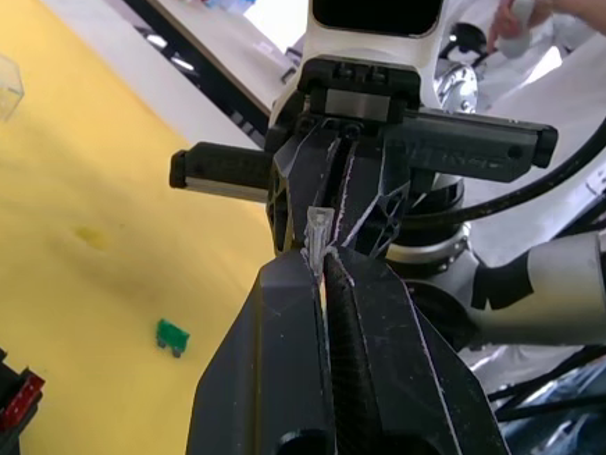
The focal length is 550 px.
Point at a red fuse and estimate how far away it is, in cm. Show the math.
Position in the image: (18, 408)
Edges: (3, 429), (38, 377)
Size in pixels = √((38 − 3)² + (429 − 377)²) = 63 px
True size ≈ 1.8 cm
Depth = focal length × true size / size in pixels = 550 × 1.8 / 63 = 15.7 cm
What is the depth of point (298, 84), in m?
0.18
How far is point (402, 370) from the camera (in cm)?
6.4
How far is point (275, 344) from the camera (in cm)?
6.7
